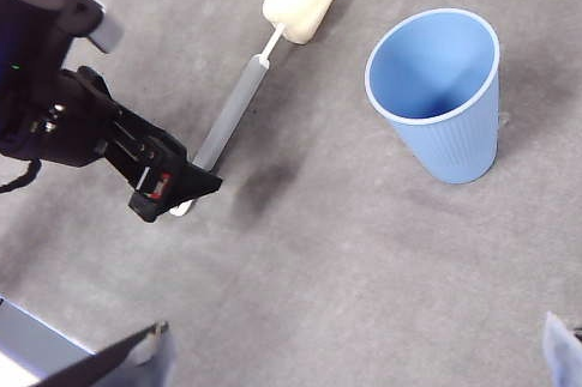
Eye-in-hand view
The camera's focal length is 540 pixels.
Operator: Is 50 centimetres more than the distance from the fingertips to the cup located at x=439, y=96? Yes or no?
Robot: yes
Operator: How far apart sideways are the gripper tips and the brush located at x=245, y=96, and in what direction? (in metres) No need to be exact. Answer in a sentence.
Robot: To be in line with the brush located at x=245, y=96, the fingertips should slide 0.11 metres to the left.
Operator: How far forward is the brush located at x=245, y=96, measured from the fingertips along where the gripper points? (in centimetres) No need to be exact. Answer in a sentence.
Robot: Only counting the approach direction, the brush located at x=245, y=96 is forward of the fingertip plane by 40 centimetres.
